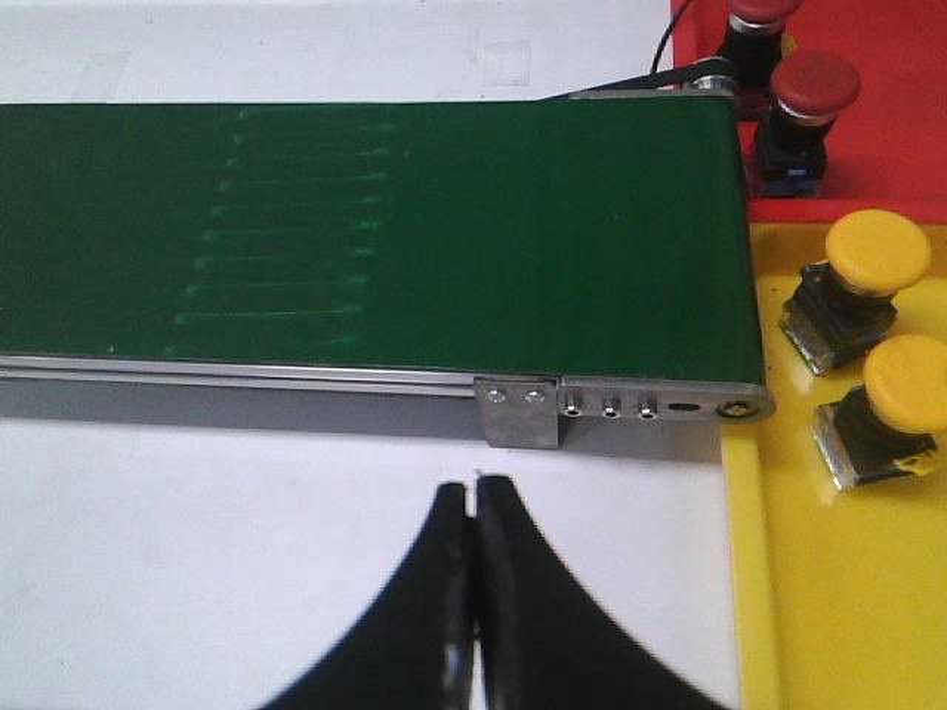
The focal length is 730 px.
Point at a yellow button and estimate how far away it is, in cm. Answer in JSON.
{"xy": [906, 370], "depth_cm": 25.9}
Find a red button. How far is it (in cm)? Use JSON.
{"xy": [817, 82], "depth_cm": 32.7}
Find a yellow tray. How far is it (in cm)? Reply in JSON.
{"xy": [839, 573], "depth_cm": 29.9}
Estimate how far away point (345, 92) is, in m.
0.475
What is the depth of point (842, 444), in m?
0.301
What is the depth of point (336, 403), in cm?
36.4
